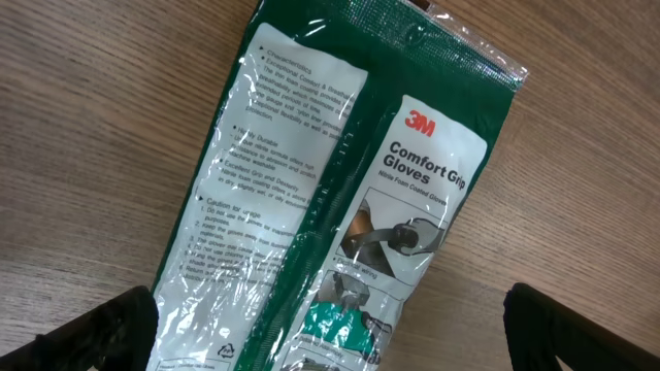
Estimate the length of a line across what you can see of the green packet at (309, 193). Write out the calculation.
Physical size ≈ 12.8 cm
Edge pixels: (201, 154), (442, 242)
Size in pixels = √((442 - 201)² + (242 - 154)²) = 257 px
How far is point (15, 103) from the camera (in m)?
0.131
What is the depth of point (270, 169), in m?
0.148
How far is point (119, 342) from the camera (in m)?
0.074
